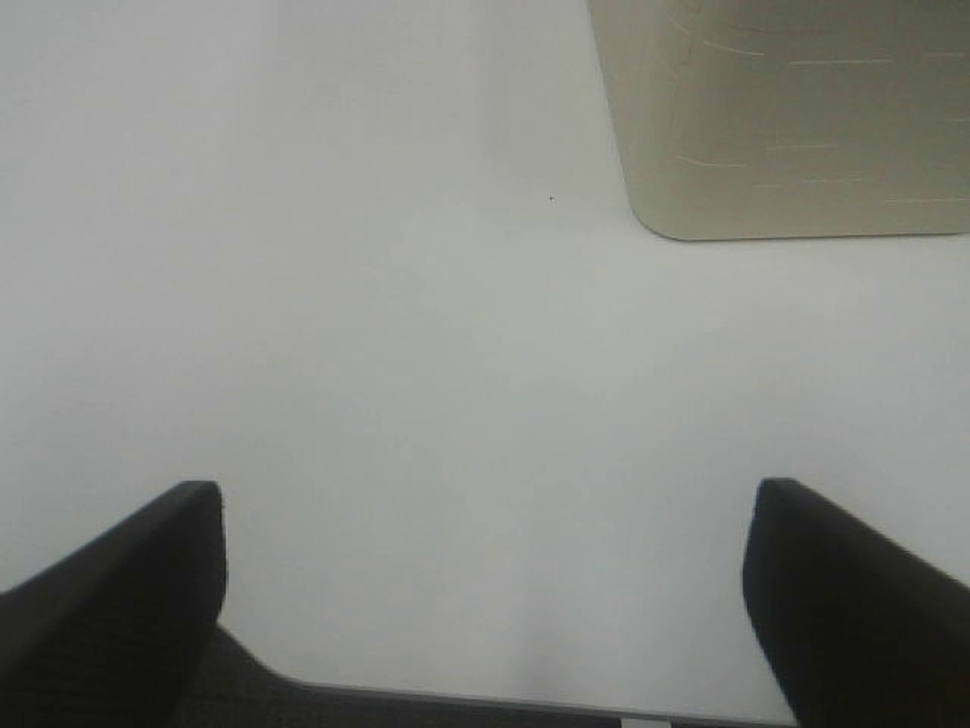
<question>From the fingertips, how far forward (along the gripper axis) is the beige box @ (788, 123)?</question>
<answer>Roughly 0.258 m ahead of the tips.</answer>
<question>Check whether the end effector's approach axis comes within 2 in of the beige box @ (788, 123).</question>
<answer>nope</answer>
